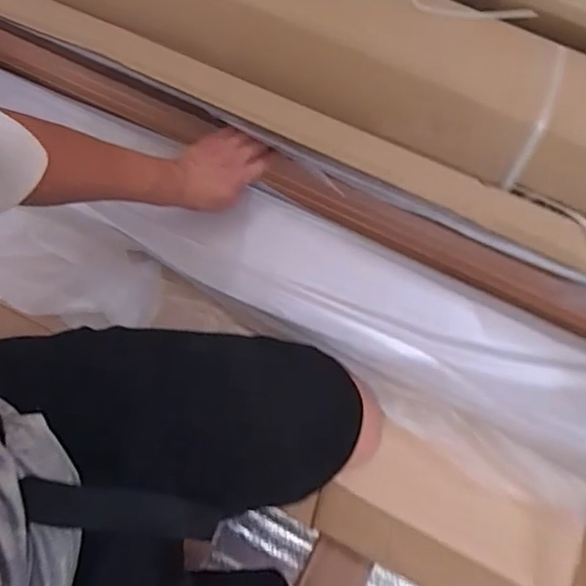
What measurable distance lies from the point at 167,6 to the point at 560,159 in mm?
567

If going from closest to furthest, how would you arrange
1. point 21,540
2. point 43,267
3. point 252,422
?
point 21,540
point 252,422
point 43,267

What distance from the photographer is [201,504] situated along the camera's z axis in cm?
56.2

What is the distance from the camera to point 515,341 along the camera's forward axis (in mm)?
765

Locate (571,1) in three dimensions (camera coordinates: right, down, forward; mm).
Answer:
(376, -400, 694)

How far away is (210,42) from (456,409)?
1.959 ft

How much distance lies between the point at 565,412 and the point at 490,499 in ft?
0.49

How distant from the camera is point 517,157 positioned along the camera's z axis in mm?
687

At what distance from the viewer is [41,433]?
1.565 feet

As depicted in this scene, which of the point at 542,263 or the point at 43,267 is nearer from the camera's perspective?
the point at 542,263

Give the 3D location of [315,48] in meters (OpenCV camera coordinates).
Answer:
(0.029, -0.327, 0.675)

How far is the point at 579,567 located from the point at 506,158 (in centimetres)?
52.6

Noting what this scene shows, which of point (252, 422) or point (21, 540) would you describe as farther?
point (252, 422)

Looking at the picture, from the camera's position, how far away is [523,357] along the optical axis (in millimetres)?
757

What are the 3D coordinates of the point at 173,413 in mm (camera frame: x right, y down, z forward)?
(-128, 119, 600)

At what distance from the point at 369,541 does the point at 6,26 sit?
846mm

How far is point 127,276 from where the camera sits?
782mm

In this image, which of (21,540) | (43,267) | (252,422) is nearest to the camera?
(21,540)

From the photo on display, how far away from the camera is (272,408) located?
629 millimetres

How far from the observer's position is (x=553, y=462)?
0.72m

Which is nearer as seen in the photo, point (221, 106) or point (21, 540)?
point (21, 540)

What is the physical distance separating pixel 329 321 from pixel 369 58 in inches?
13.94

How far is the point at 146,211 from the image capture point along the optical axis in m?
0.75
